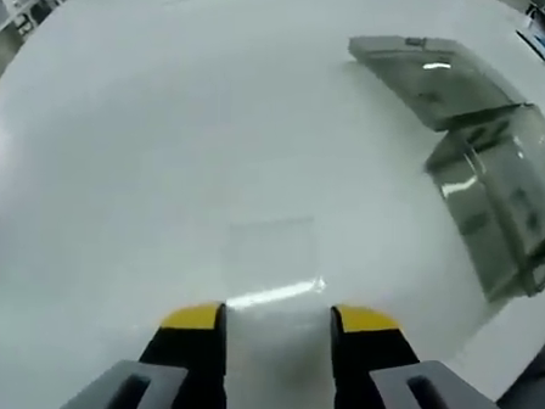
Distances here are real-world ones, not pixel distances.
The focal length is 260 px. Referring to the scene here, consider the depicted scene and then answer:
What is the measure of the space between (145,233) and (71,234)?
6.7cm

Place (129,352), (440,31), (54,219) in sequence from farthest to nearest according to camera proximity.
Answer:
(440,31) → (54,219) → (129,352)

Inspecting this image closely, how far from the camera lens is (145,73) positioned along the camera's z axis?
8.20 inches

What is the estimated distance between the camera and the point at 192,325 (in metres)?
0.088

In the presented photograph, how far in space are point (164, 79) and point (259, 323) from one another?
0.212 m

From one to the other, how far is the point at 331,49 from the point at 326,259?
200 mm

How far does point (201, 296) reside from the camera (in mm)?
131

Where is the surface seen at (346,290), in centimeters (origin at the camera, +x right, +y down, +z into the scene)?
(4.0, 4.7, 13.1)

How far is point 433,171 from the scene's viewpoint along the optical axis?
15.9cm

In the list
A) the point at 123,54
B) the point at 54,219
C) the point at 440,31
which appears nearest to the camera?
the point at 54,219

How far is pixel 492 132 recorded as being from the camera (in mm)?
153

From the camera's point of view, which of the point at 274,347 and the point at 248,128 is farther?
the point at 248,128

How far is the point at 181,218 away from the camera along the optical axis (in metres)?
0.149

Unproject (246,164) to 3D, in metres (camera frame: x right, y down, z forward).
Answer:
(-0.017, -0.025, 0.163)

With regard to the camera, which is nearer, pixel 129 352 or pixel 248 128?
pixel 129 352

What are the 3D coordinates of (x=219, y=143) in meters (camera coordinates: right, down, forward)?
(-0.036, -0.042, 0.170)

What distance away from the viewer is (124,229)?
146 mm

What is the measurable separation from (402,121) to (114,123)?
23.7 cm

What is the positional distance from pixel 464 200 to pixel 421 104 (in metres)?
0.076

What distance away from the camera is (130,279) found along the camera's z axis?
13.3 cm

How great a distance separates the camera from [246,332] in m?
0.123

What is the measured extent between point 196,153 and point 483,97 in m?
0.264

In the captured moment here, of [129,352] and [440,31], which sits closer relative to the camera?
[129,352]
